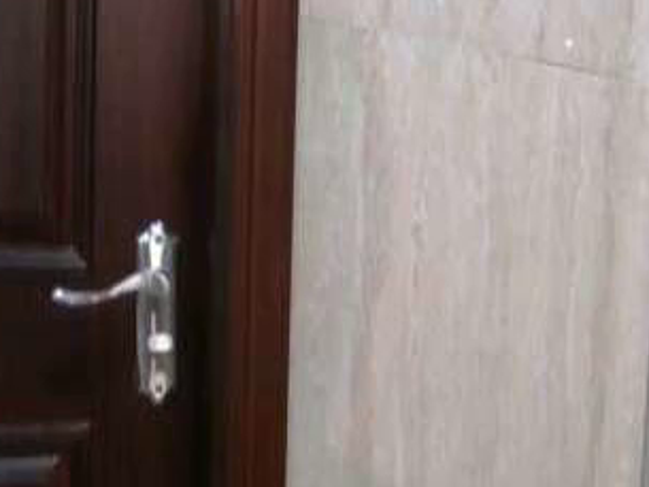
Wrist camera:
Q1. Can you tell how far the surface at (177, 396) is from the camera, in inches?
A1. 29.2 in.

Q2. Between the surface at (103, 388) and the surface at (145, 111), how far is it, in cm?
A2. 21.8 cm.

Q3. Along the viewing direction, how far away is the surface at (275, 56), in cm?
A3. 66.9 cm.

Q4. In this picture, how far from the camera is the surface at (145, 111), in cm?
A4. 73.8 cm.

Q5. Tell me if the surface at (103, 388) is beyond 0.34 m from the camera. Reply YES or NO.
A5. YES.

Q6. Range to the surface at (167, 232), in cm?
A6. 74.2 cm.

